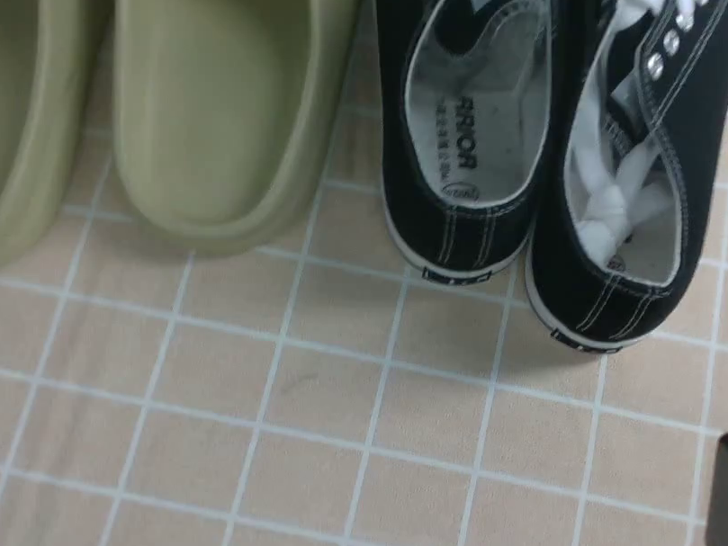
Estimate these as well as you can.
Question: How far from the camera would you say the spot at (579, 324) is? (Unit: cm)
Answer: 32.8 cm

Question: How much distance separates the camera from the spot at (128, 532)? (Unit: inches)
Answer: 13.9 in

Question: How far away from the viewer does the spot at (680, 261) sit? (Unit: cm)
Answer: 29.3 cm

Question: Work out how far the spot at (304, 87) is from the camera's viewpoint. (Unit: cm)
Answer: 36.1 cm

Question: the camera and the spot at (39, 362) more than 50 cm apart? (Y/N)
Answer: N

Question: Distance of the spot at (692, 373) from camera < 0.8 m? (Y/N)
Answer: Y

